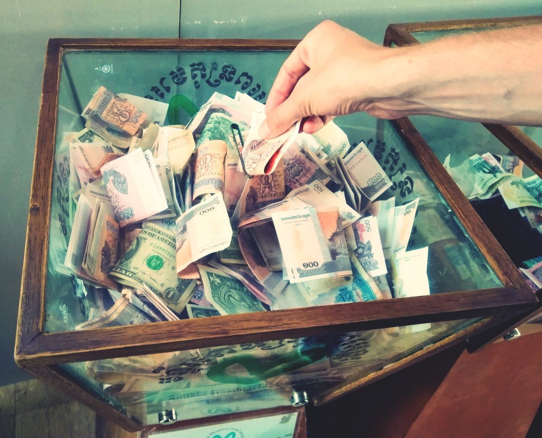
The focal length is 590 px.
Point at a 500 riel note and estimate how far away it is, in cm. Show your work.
Pixel: (312, 243)
Edge pixels: (286, 211), (338, 276)
Span in pixels = √((338 - 286)² + (276 - 211)²) = 83 px
Actual span ≈ 8.1 cm
Distance = focal length · actual span / span in pixels = 590 · 8.1 / 83 = 57.6 cm
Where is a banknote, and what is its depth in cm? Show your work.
Pixel: (155, 267)
Edge pixels: (134, 240), (183, 308)
Span in pixels = √((183 - 134)² + (308 - 240)²) = 84 px
Actual span ≈ 8.0 cm
Distance = focal length · actual span / span in pixels = 590 · 8.0 / 84 = 56.2 cm
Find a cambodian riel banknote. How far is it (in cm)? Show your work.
Pixel: (103, 245)
Edge pixels: (101, 283), (106, 201)
Span in pixels = √((106 - 101)² + (283 - 201)²) = 82 px
Actual span ≈ 7.7 cm
Distance = focal length · actual span / span in pixels = 590 · 7.7 / 82 = 55.4 cm
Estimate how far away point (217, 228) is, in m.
0.554
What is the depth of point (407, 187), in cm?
63.3
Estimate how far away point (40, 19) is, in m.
0.628
